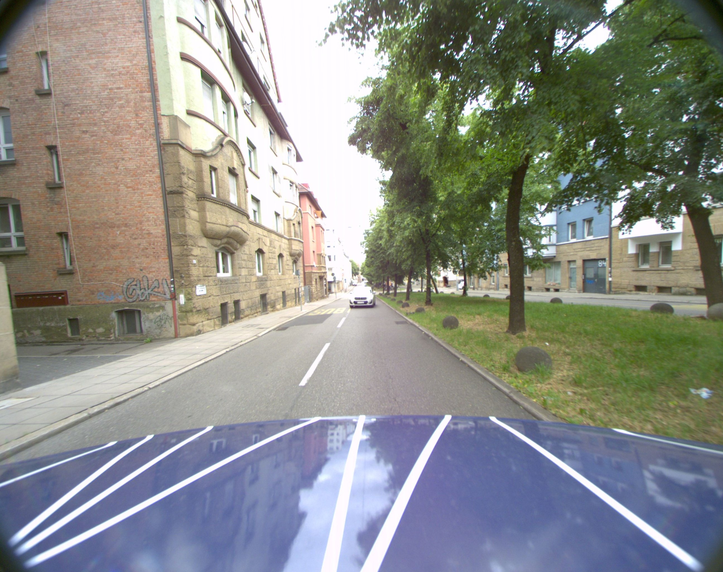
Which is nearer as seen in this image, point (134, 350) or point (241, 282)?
point (134, 350)

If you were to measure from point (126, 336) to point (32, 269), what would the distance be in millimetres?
3950

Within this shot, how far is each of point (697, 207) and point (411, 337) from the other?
24.2ft

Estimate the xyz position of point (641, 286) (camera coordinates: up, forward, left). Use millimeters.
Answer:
(133, 17239, -18929)

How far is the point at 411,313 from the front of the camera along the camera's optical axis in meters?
12.8

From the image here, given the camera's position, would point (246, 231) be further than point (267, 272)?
No

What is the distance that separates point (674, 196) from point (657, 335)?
3.71 metres

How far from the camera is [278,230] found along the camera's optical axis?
20.5 meters

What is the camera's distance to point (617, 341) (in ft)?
16.1

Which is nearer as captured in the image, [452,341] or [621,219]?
[452,341]

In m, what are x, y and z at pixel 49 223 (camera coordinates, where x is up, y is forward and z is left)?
(2.40, 9.27, 11.45)

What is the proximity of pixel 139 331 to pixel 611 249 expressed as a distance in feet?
94.8

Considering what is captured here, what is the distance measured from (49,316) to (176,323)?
4670mm

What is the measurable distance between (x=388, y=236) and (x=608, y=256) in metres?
16.9

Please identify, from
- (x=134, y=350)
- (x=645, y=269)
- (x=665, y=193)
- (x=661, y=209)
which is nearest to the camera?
(x=661, y=209)

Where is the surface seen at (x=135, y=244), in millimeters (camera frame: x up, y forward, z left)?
(1608, 9264, 8316)

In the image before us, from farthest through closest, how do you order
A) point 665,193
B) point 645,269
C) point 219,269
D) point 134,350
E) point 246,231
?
point 645,269 → point 246,231 → point 219,269 → point 134,350 → point 665,193

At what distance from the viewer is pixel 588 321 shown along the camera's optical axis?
7.29 meters

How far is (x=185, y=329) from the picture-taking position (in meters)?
9.44

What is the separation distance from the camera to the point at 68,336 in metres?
9.50

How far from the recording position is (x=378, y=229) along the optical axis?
2879 cm

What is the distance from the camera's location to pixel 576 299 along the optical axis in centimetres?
1794

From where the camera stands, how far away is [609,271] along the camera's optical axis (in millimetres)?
19159
